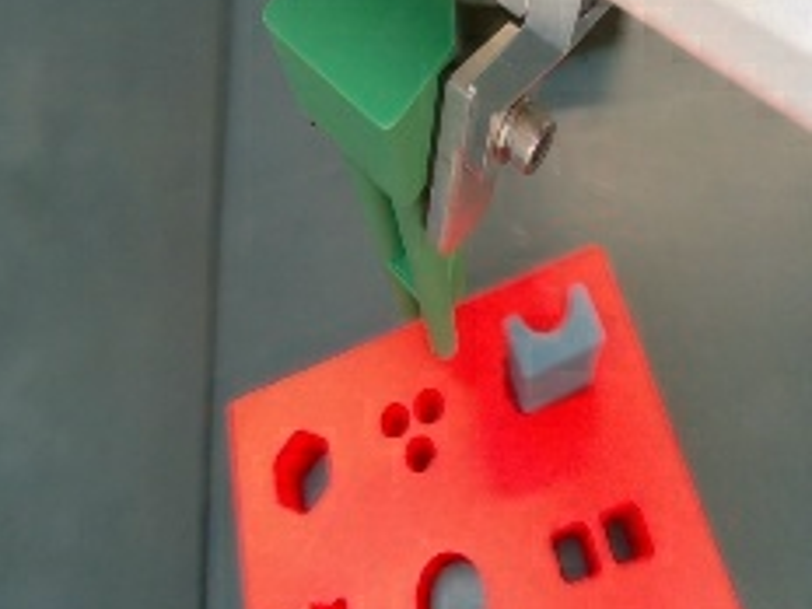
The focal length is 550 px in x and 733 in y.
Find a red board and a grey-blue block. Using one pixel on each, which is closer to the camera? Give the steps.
Red board: pixel (432, 463), depth ~ 31.5 cm
Grey-blue block: pixel (551, 365), depth ~ 24.7 cm
Compare the depths: 24.7 < 31.5
Closer to the camera: grey-blue block
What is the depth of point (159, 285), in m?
0.40
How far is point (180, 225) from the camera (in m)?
0.42
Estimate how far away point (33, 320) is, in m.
0.34
